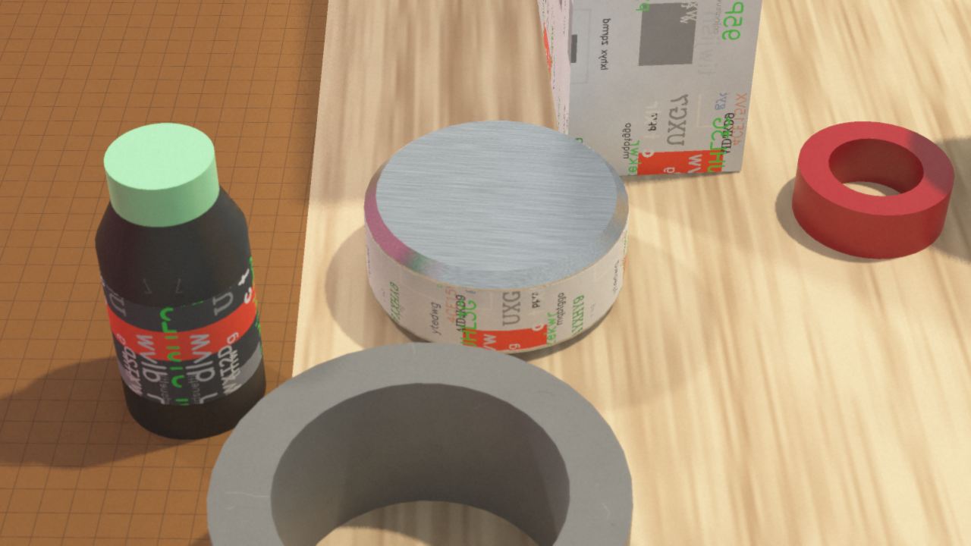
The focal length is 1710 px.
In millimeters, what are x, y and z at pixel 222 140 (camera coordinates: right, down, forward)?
(-96, -48, 626)

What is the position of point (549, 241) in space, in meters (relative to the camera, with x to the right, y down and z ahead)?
(0.020, -0.010, 0.528)

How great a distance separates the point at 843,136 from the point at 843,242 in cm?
4.3

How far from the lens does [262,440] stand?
447 mm

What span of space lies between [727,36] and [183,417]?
21.9 cm

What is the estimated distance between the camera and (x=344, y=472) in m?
0.475

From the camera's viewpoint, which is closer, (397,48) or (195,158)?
(195,158)

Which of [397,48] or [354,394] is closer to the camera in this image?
[354,394]

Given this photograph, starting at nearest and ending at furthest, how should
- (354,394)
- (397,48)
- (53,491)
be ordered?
1. (354,394)
2. (53,491)
3. (397,48)

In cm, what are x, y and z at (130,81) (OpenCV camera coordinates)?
(-13.6, -7.3, 65.4)

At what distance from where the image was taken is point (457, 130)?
0.571 meters

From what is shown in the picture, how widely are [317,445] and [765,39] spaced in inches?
11.79

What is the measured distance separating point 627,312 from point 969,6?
237 millimetres

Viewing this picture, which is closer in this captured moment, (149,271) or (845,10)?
(149,271)

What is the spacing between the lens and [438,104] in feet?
2.107

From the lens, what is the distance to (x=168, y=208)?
1.521 ft

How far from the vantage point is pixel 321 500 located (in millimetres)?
474

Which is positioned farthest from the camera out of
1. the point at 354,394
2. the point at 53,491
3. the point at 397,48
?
the point at 397,48

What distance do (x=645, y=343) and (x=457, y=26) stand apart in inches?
7.62

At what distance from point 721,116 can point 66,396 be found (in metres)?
0.240

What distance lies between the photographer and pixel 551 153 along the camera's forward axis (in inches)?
22.11

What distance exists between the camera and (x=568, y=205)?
0.541 metres

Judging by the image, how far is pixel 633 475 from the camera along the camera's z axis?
502 mm
